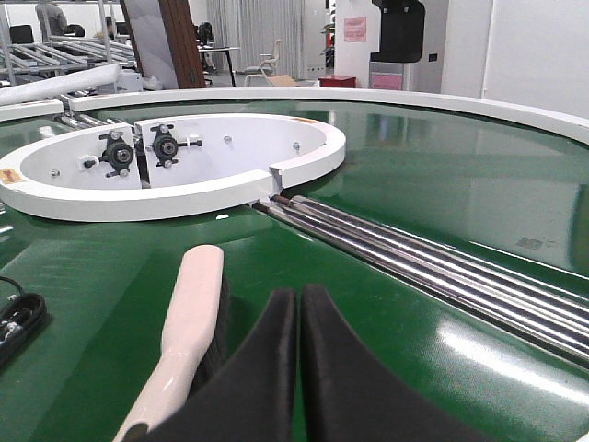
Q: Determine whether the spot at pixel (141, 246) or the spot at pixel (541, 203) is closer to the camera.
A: spot at pixel (141, 246)
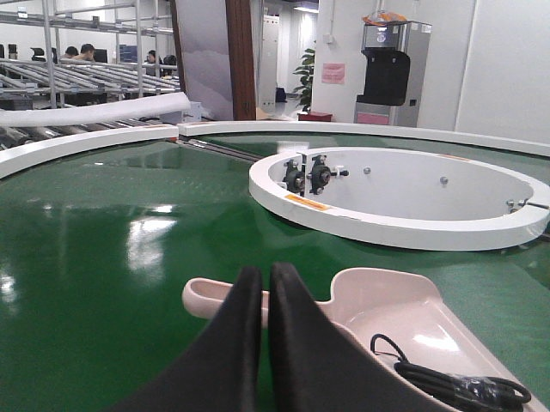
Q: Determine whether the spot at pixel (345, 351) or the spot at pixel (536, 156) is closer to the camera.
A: spot at pixel (345, 351)
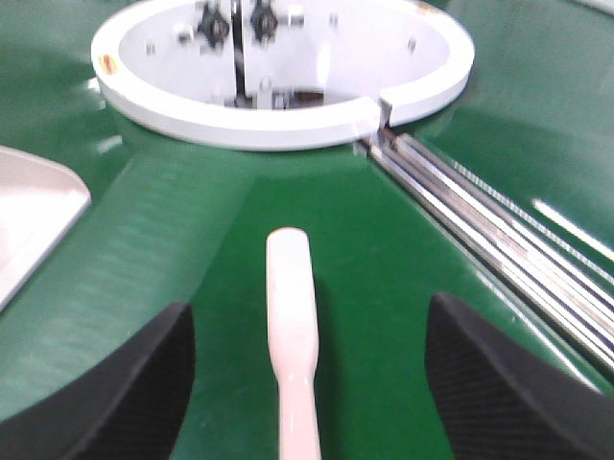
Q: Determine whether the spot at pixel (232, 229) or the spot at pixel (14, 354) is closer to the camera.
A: spot at pixel (14, 354)
